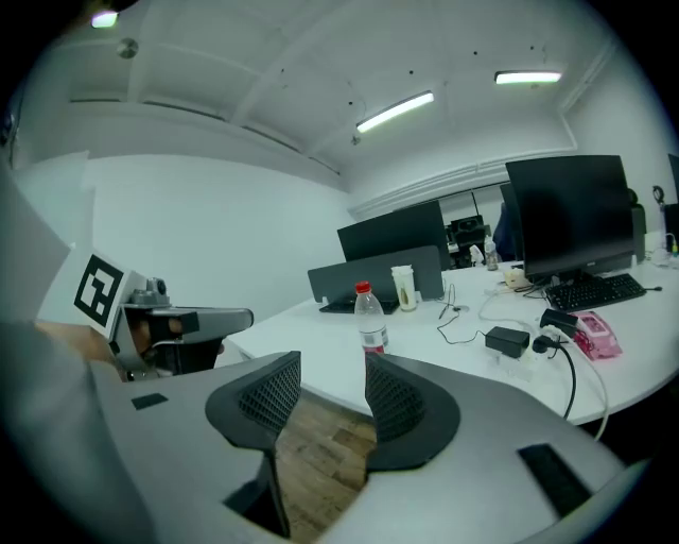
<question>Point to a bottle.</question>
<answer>(369,316)</answer>
